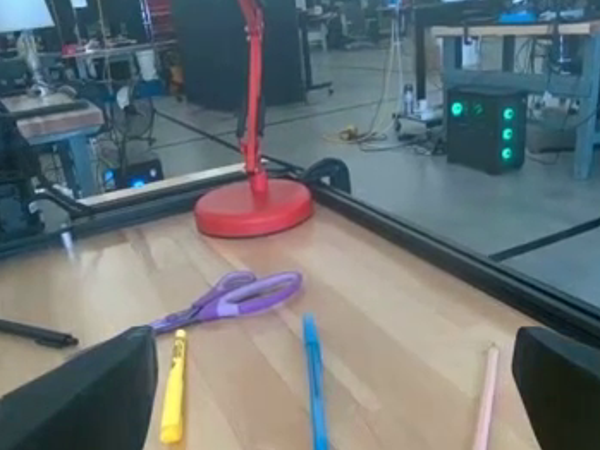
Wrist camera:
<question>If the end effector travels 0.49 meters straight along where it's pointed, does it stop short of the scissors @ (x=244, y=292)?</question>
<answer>no</answer>
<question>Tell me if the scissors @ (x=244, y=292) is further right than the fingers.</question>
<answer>no</answer>
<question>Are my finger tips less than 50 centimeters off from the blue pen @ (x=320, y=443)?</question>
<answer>yes</answer>
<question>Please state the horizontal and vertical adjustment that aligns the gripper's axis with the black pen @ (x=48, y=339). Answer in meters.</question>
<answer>left: 0.221 meters, then down: 0.170 meters</answer>
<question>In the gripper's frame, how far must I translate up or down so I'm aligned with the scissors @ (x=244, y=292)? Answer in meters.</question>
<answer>down: 0.145 meters</answer>
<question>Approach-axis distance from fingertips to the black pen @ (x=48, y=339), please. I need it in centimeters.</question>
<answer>32.7 centimeters</answer>
